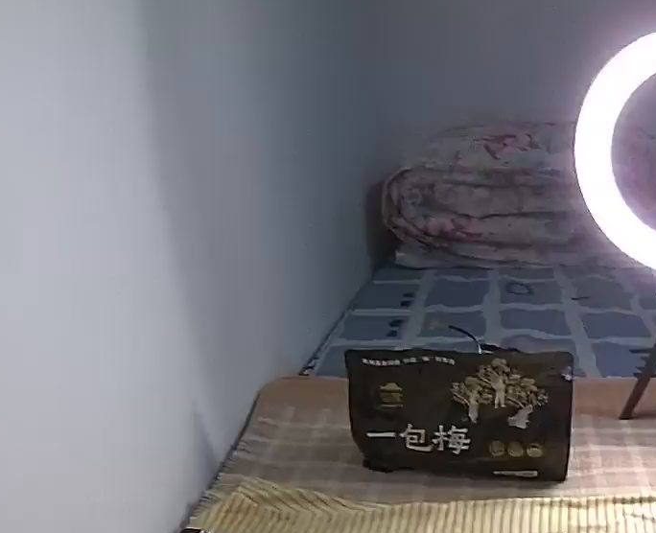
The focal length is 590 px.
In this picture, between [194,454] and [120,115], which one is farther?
[194,454]

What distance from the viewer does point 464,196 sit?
1327 millimetres

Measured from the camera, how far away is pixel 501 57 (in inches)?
64.97

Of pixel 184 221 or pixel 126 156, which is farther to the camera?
pixel 184 221

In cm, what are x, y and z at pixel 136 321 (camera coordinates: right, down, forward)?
(-18.9, 4.7, 56.0)

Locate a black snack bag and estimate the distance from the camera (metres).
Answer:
[460, 428], 0.585 metres

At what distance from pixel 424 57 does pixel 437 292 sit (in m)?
0.855

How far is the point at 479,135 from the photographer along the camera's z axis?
1.348 m

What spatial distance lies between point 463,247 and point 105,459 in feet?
3.398

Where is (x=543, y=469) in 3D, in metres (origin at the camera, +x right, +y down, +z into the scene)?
(0.220, 0.208, 0.556)

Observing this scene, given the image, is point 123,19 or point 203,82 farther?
point 203,82

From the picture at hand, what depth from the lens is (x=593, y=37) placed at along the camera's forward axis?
1563 mm

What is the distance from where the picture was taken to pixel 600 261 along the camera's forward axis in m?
1.294

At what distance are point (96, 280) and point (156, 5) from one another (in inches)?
11.65

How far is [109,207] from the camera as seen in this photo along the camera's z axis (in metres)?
0.525

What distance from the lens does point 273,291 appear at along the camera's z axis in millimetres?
880

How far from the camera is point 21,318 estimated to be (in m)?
0.414

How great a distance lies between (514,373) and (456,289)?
2.256 feet
